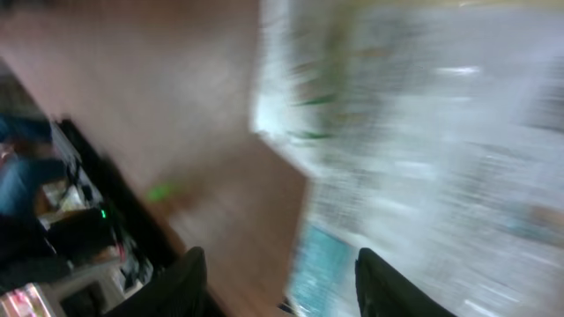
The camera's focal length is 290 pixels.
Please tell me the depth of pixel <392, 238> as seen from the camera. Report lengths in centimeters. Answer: 17.7 centimeters, roughly.
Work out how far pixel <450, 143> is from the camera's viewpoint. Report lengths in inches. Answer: I'd estimate 5.6 inches.
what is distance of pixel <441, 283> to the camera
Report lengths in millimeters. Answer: 166 millimeters from the camera.
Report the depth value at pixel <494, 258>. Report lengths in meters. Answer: Estimated at 0.145 meters.
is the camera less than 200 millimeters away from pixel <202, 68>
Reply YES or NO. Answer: NO
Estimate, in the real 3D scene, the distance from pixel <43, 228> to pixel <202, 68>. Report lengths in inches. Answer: I get 10.7 inches.
